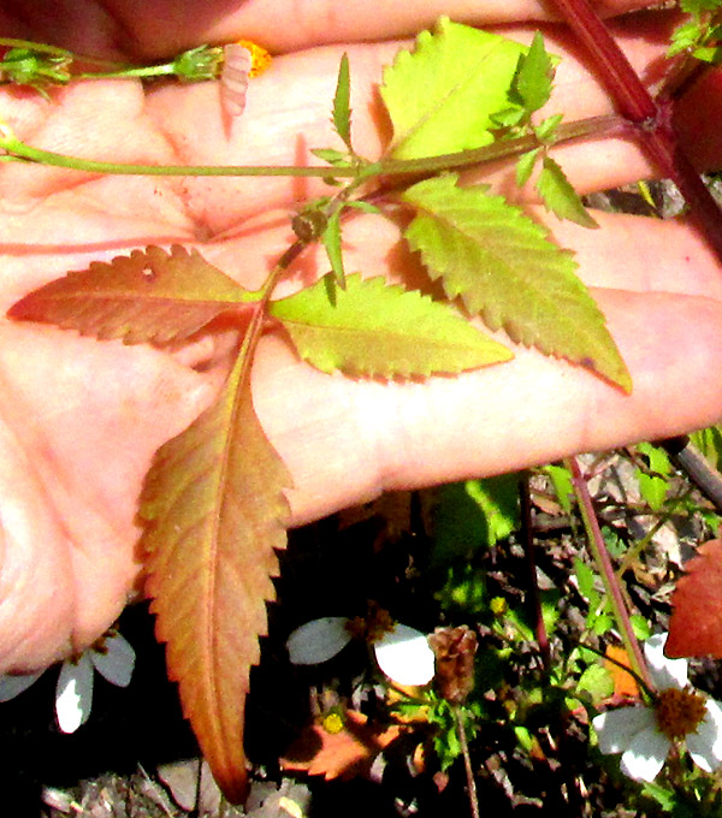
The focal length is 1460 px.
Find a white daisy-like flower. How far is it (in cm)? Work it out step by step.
Position in the image: (385, 641)
Edge pixels: (291, 633), (433, 658)
Size in the image = sqrt((433 - 291)**2 + (658 - 633)**2) = 144 px
Physical size ~ 2.8 cm
Depth = focal length * physical size / size in the image = 1460 * 2.8 / 144 = 28.4 cm
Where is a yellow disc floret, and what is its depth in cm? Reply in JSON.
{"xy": [679, 712], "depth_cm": 27.0}
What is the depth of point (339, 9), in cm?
27.2
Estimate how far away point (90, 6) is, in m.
0.263
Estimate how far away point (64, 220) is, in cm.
25.4
